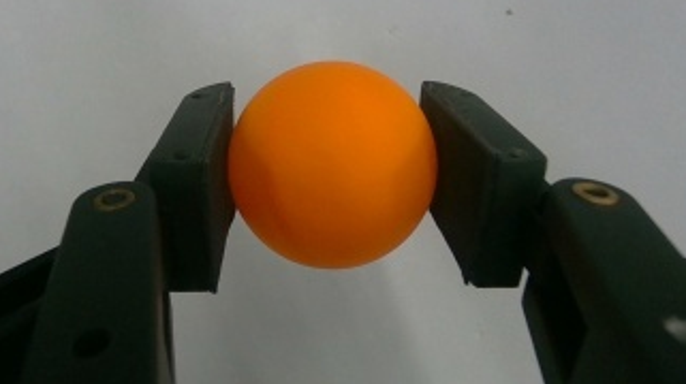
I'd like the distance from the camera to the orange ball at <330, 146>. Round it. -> Approximately 9 cm.
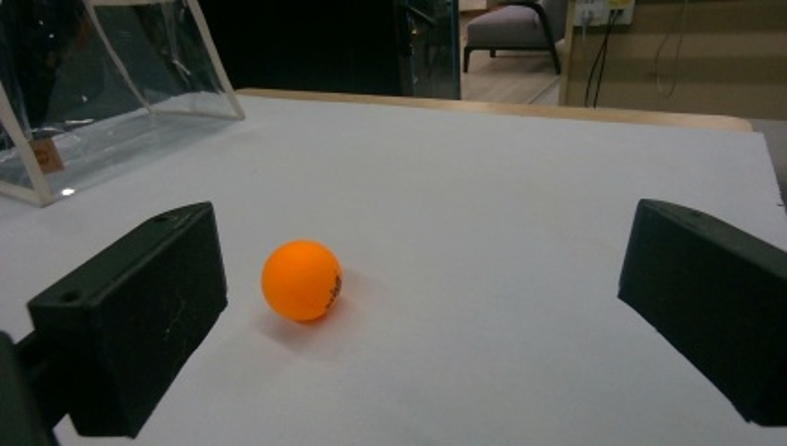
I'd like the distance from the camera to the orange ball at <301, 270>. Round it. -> Approximately 19 cm.
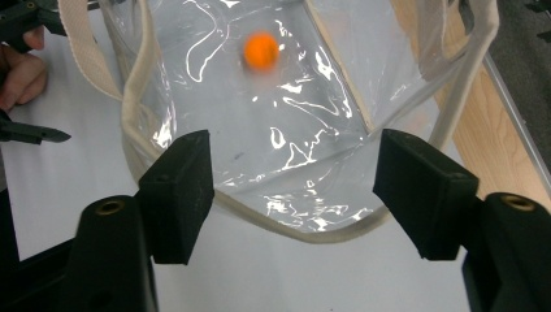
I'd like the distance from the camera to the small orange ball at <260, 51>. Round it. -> Approximately 34 cm.
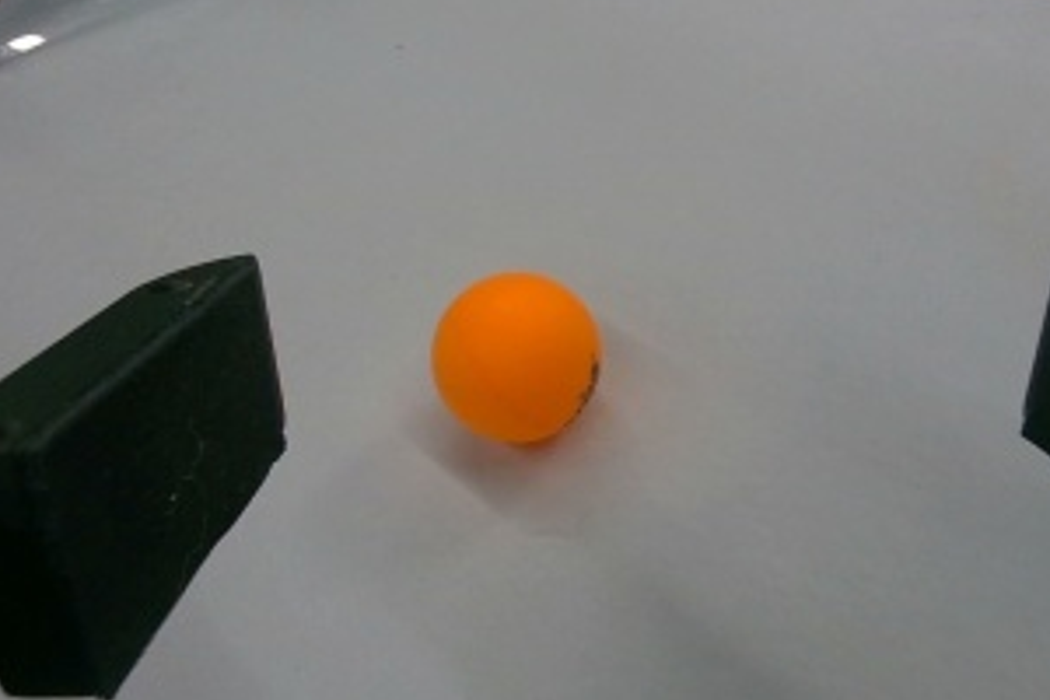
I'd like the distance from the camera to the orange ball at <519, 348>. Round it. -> Approximately 17 cm.
